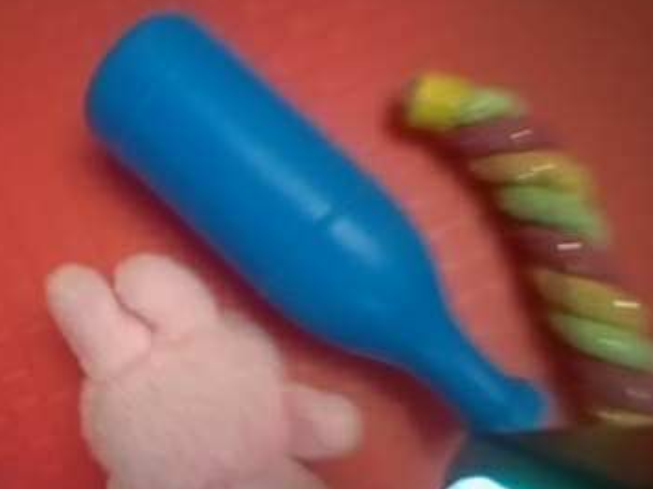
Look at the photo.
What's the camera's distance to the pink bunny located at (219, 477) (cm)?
9.8 centimetres.
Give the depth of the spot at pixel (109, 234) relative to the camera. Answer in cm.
13.4 centimetres.
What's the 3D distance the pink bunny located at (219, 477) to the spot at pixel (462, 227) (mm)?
84 millimetres.
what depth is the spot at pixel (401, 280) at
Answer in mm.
115 millimetres.
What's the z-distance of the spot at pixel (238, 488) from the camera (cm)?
9.8 centimetres.
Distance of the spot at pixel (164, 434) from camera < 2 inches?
No.
